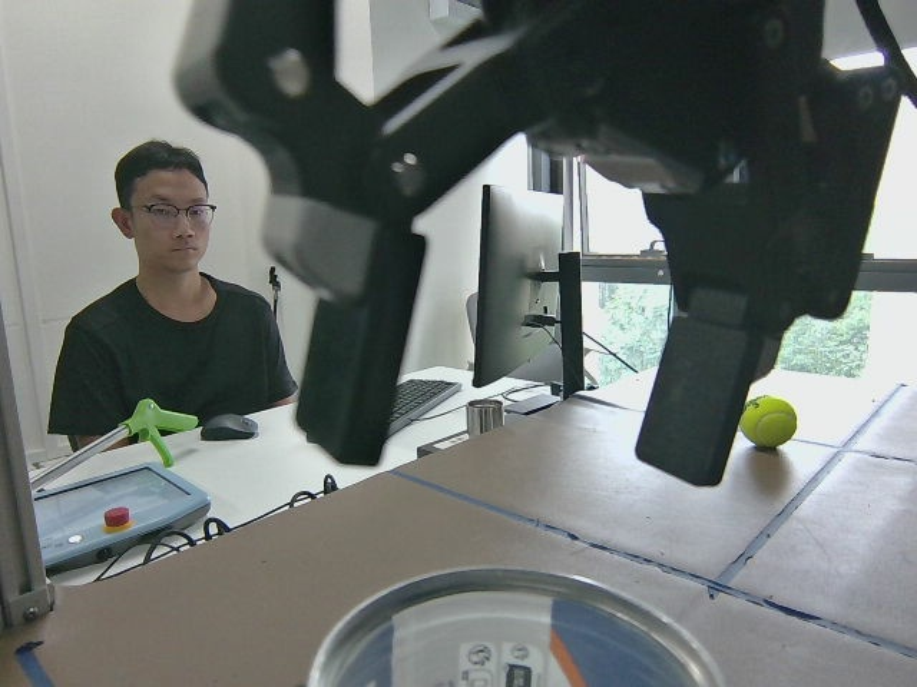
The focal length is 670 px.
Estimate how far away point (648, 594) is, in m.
0.525
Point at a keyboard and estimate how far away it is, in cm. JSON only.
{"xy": [419, 397], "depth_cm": 147.4}
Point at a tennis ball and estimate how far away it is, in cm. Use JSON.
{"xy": [768, 418], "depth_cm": 81.8}
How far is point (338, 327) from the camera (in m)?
0.171
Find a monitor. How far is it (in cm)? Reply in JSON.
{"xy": [520, 218], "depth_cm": 114.7}
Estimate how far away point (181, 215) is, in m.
1.360
